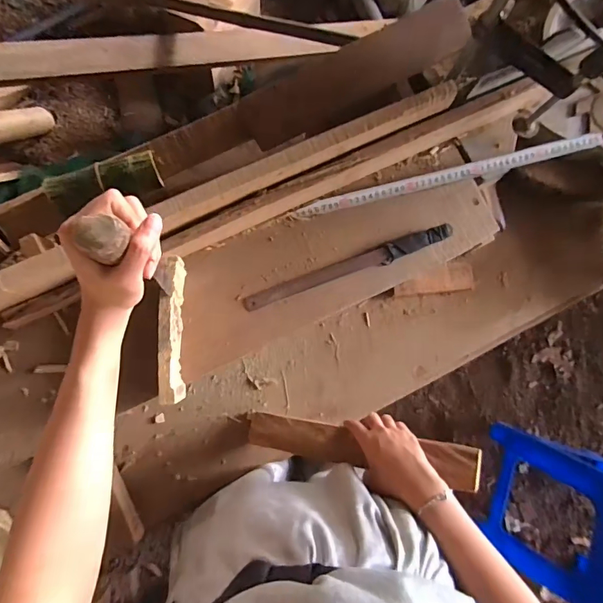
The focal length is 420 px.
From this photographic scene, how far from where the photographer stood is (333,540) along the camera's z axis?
36.4cm

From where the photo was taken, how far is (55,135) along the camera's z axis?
1257mm

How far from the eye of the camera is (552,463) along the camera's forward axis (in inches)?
40.20

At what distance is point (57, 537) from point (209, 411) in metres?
0.342

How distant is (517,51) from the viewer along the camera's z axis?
527 mm

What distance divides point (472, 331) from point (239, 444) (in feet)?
1.343

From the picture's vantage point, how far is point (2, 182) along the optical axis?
1124 mm

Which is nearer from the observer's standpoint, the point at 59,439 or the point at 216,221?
the point at 59,439

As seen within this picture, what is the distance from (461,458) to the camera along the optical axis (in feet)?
1.634

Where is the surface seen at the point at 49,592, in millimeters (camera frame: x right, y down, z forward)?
(-166, 191, 274)

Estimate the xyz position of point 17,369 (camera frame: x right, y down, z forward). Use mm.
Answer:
(-373, 90, 543)

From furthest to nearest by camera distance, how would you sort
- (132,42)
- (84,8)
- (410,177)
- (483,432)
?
(84,8), (483,432), (132,42), (410,177)

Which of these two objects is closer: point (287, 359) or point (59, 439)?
point (59, 439)

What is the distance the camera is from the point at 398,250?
0.582 metres

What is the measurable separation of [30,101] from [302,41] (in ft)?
3.146

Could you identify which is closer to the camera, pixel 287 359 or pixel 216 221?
pixel 216 221

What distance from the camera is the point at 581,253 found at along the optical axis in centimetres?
69.1

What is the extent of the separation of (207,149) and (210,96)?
31.80 inches

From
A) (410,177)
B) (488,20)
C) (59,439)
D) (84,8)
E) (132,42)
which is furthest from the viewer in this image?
(84,8)

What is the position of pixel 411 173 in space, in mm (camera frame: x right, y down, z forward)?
(160, -187, 609)

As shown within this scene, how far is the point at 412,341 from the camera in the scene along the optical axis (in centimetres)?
66.4

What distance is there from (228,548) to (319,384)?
29.1 cm

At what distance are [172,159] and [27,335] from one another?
323mm
